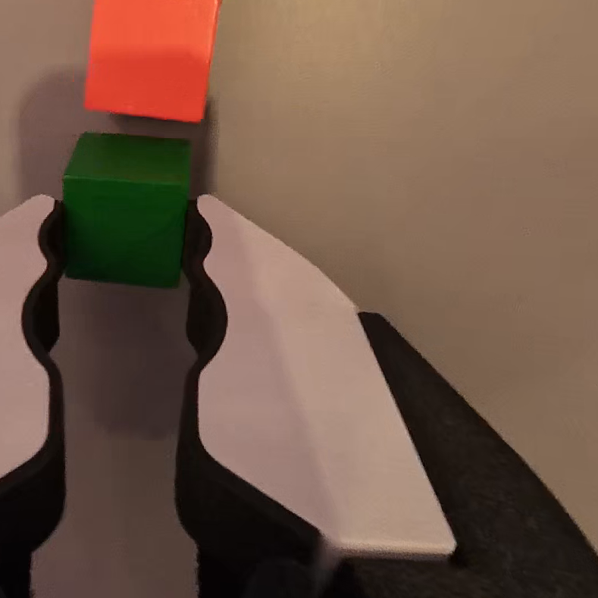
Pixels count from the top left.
the green cube at (125, 211) range from camera: 12 centimetres
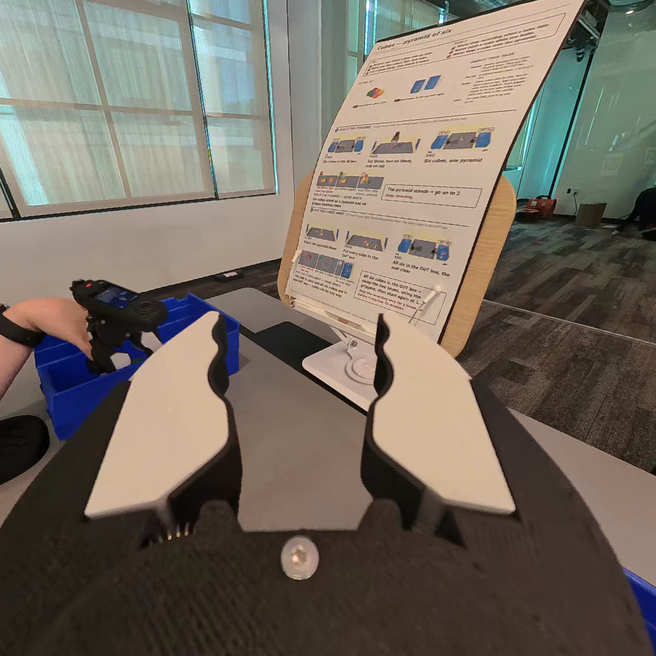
the grey desk at (294, 445) range from camera: 46 centimetres
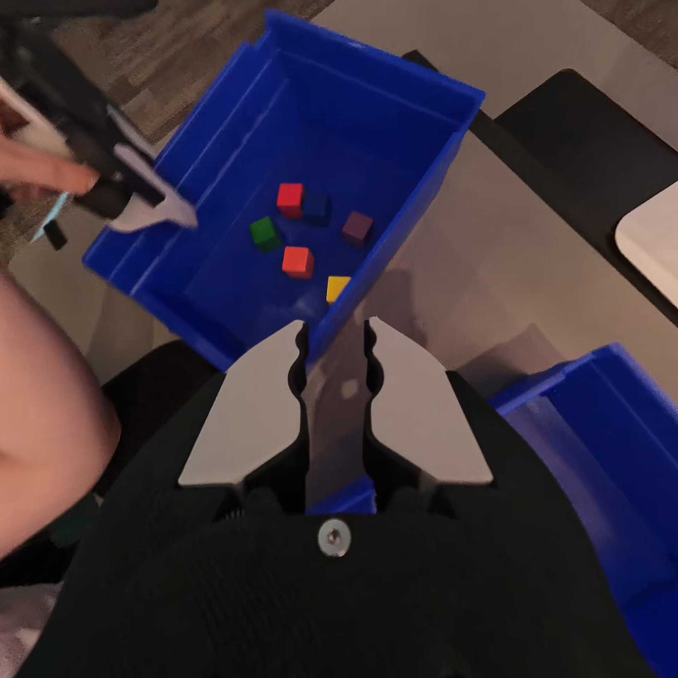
pixel (501, 161) range from camera: 30 centimetres
